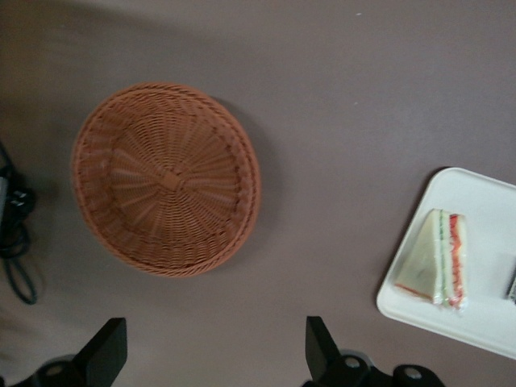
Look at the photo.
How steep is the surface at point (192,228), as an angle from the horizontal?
around 1°
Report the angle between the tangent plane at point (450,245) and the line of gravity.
around 42°
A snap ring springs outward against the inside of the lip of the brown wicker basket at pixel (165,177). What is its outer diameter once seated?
around 0.274 meters
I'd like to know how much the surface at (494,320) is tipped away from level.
around 0°
